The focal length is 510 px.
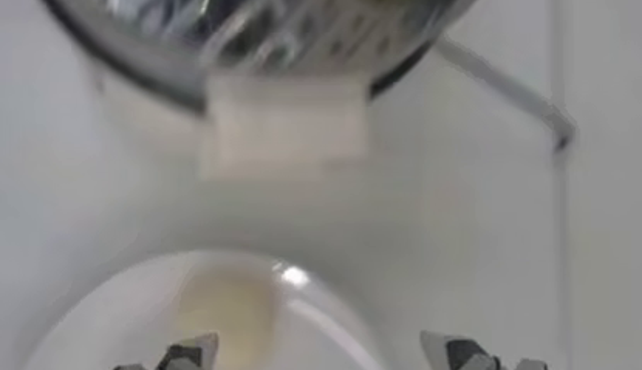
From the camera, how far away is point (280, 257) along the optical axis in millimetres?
442

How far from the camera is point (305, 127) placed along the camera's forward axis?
26.8cm

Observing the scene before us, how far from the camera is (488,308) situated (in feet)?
1.57

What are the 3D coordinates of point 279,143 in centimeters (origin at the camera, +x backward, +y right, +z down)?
(-26.6, -2.2, -2.1)

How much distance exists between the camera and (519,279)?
0.49m

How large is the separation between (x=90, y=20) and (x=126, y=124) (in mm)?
156

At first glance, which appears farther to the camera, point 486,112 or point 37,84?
point 486,112

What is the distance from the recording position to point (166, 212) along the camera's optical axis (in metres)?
0.43

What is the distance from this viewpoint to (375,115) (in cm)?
49.2

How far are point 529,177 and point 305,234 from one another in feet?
0.77

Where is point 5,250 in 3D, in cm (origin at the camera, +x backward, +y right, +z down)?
(-39.0, -25.0, 5.1)

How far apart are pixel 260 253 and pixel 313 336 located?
0.08 metres

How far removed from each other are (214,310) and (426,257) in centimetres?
19.8

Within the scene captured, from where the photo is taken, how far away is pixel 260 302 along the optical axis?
16.57 inches

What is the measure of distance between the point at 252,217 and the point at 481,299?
0.744 feet

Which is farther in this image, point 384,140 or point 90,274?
point 384,140

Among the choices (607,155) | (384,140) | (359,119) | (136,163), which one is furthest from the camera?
(607,155)

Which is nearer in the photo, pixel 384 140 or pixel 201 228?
pixel 201 228

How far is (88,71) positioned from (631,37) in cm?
56.2

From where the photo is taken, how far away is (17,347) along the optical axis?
37.8cm

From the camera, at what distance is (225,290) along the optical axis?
41.4 cm

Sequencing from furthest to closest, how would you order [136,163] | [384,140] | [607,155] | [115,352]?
[607,155], [384,140], [136,163], [115,352]

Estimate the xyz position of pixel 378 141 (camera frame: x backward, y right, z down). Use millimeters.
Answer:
(-487, 53, -40)
